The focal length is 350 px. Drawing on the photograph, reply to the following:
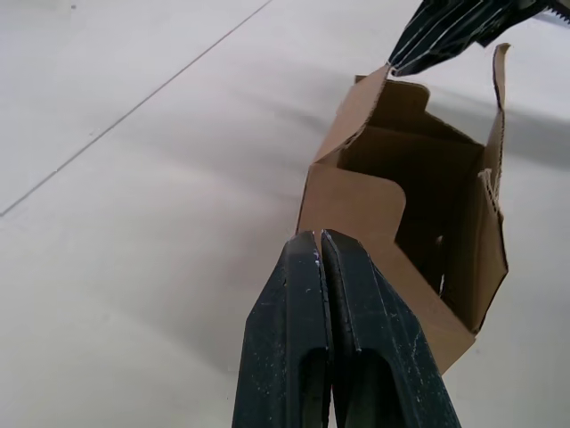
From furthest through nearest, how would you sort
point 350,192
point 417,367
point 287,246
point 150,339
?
point 150,339, point 350,192, point 287,246, point 417,367

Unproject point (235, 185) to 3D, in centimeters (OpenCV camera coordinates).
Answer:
(-3.5, -1.9, 24.1)

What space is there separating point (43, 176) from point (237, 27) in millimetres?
266

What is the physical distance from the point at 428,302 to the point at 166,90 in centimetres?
28.7

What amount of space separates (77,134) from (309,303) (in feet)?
0.894

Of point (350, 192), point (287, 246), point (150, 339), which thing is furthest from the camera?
point (150, 339)

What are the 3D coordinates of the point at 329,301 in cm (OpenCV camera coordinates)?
(0.8, 1.7, 6.9)

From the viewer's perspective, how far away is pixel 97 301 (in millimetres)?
183

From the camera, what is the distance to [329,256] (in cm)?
7.7

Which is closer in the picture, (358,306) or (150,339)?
(358,306)

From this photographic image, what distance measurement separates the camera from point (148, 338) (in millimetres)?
169

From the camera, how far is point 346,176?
0.116 metres

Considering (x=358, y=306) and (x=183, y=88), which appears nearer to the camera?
(x=358, y=306)

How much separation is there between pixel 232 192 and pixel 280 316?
0.587 feet

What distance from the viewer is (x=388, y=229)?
0.121 metres

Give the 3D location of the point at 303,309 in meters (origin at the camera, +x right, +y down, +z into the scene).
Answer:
(0.003, 0.017, 0.062)

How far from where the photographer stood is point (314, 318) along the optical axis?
0.199 ft

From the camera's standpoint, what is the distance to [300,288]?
0.067 metres

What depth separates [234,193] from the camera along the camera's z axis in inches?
9.28

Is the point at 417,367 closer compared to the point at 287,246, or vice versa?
the point at 417,367

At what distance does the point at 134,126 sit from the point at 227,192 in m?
0.108

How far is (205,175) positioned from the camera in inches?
9.71
